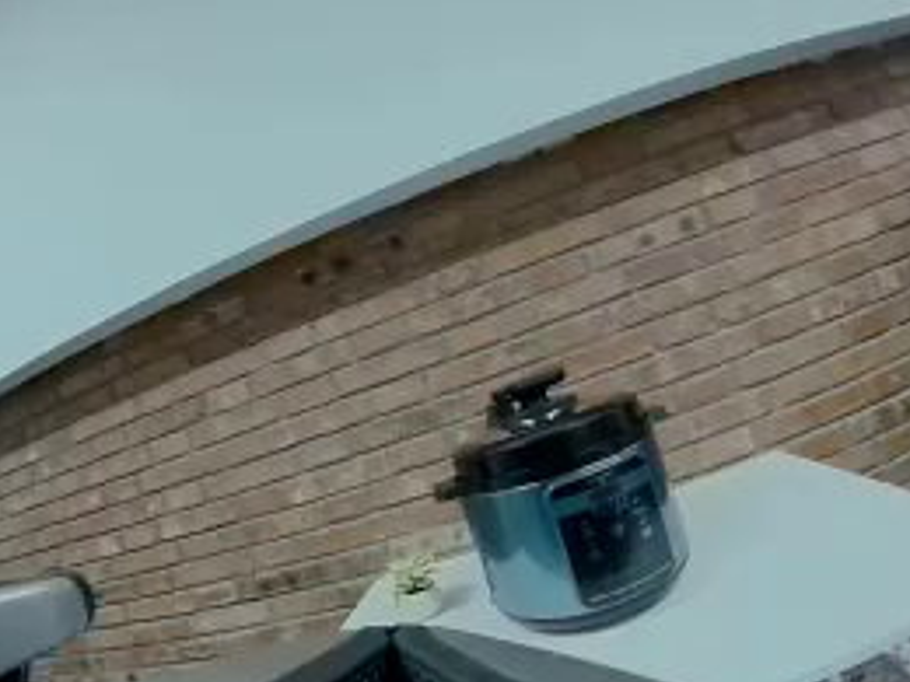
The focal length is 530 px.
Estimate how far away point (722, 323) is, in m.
0.869
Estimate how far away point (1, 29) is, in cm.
118.6
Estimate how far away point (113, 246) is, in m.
1.034
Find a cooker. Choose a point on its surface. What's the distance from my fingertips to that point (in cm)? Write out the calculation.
Where the fingertips would meet: at (359, 620), depth ≈ 10.7 cm
Cooker: at (565, 505), depth ≈ 50.0 cm
Ahead = object depth - fingertip depth = 50.0 - 10.7 = 39.3 cm
Right of the fingertips ≈ 17.8 cm
Down from the fingertips ≈ 7.9 cm
Distance = √(ahead² + right² + down²) = √(39.3² + 17.8² + 7.9²) = 43.9 cm
